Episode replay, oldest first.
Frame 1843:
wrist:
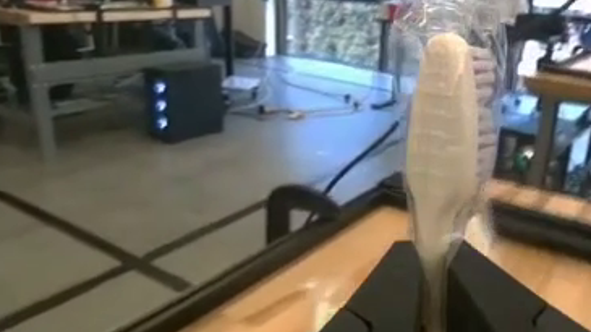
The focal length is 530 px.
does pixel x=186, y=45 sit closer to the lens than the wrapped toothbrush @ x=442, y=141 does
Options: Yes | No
No
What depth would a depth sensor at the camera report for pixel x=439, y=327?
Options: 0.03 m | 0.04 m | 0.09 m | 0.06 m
0.09 m
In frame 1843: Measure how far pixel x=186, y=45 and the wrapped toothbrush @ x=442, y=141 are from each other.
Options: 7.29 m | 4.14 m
4.14 m
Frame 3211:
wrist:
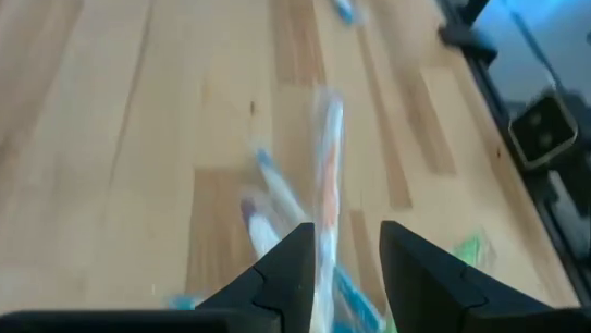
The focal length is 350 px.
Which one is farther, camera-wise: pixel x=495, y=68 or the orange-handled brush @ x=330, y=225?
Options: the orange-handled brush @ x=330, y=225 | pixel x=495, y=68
pixel x=495, y=68
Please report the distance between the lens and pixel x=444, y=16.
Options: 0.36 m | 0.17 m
0.36 m
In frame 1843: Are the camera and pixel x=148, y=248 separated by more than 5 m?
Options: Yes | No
No
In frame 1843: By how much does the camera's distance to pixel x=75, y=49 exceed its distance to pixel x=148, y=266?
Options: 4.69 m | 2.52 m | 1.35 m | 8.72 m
1.35 m
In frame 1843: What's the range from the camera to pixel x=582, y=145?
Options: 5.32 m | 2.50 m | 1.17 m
2.50 m
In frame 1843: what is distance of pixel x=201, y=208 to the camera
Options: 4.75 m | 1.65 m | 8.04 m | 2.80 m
2.80 m
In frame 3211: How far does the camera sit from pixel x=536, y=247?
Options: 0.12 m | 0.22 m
0.22 m
